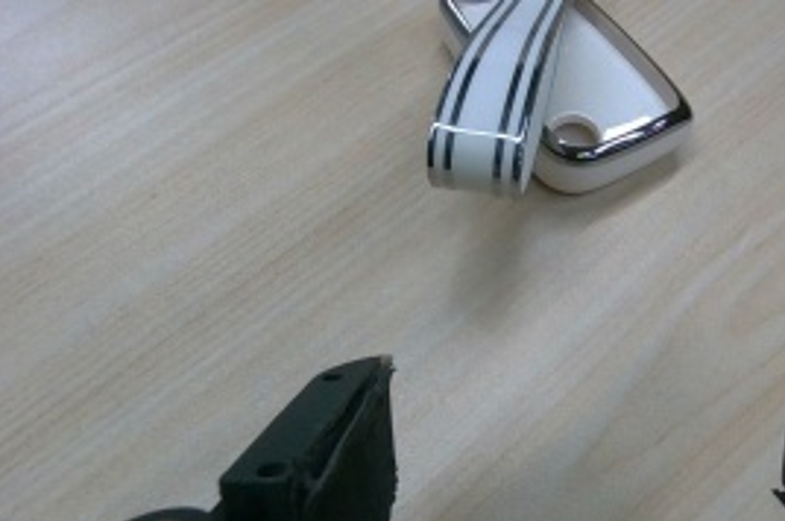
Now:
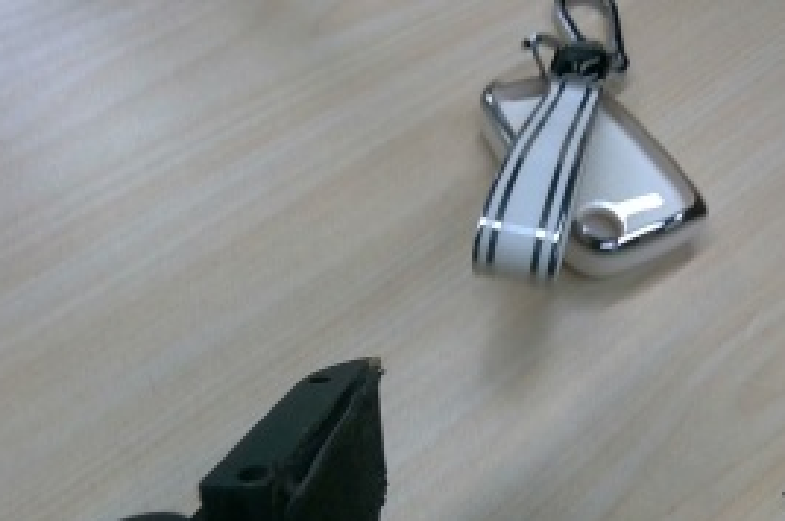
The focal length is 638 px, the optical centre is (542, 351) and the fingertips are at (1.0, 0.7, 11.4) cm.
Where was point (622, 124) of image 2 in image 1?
[596, 24]
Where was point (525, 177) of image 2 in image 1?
[482, 77]
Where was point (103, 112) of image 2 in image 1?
[21, 32]
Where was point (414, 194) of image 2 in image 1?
[370, 112]
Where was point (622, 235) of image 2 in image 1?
[600, 145]
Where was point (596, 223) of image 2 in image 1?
[571, 134]
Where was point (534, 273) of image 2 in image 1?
[497, 181]
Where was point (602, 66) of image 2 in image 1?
out of view
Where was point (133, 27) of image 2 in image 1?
out of view
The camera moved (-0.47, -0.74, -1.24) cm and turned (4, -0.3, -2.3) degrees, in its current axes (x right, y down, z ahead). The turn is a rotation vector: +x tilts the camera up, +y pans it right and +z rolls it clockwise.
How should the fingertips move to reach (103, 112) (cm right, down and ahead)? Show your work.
Same point in image 1: (21, 32)
Lens distortion: small
Corrected for the turn = (21, 32) rotated by (-4, 0.3, 2.3) degrees = (55, 68)
Parallax in x = 55 - 103 = -48 px
Pixels from centre = 55 - 542 = -487 px
Depth = (focal length · move right - pixels from centre · move ahead) / parallax = (638 · (-0.47) - (-487) · (-1.24)) / (-48) = (-299.86 - 603.88) / (-48) = -903.74 / (-48) = 18.8 cm
Right of the camera ≈ -13.1 cm
Down from the camera ≈ -7.1 cm
From the fingertips = (right, down, depth) - fingertips = (-13.1, -7.1, 18.8) - (1.0, 0.7, 11.4) = (-14.1, -7.8, 7.4) cm
Between the fingers? no
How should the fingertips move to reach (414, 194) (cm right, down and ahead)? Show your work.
Same point in image 1: (370, 112)
Lens distortion: small
Corrected for the turn = (370, 112) rotated by (-4, 0.3, 2.3) degrees = (386, 155)
Parallax in y = 155 - 194 = -39 px
Pixels from centre = 155 - 351 = -196 px
Depth = (focal length · move down - pixels from centre · move ahead) / parallax = (638 · (-0.74) - (-196) · (-1.24)) / (-39) = (-472.12 - 243.04) / (-39) = -715.16 / (-39) = 18.3 cm
Right of the camera = (x - centre x) · depth / focal length = (414 - 542) · 18.3 / 638 = -3.7 cm
Down from the camera = (y - centre y) · depth / focal length = (194 - 351) · 18.3 / 638 = -4.5 cm
From the fingertips = (right, down, depth) - fingertips = (-3.7, -4.5, 18.3) - (1.0, 0.7, 11.4) = (-4.7, -5.2, 6.9) cm
Between the fingers? no
